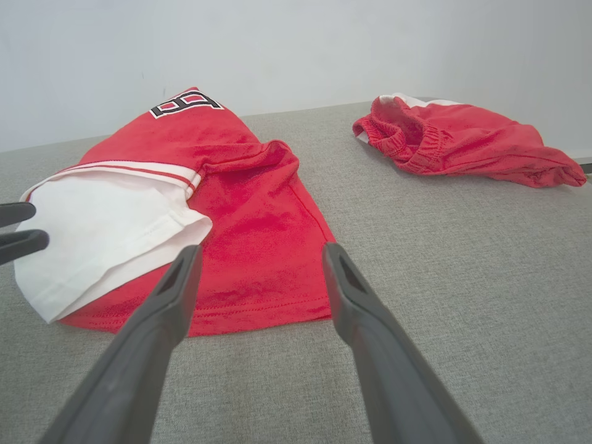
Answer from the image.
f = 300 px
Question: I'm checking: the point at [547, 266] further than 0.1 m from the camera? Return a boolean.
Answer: true

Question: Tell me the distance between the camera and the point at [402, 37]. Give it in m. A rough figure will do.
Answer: 0.62 m

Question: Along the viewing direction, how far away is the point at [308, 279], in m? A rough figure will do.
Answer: 0.21 m

